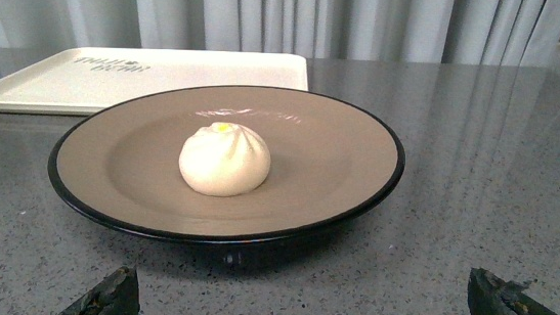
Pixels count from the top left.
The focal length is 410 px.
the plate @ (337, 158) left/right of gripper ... Right.
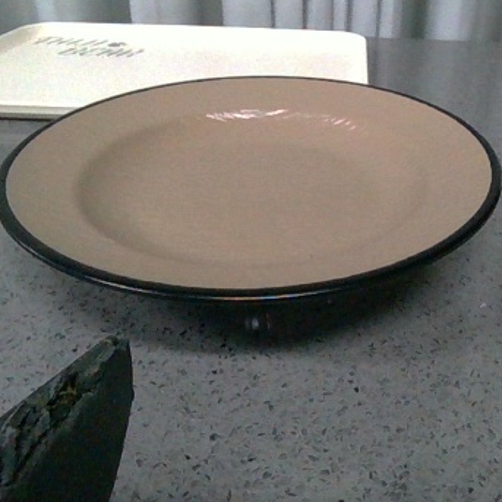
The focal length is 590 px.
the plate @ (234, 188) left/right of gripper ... Left.
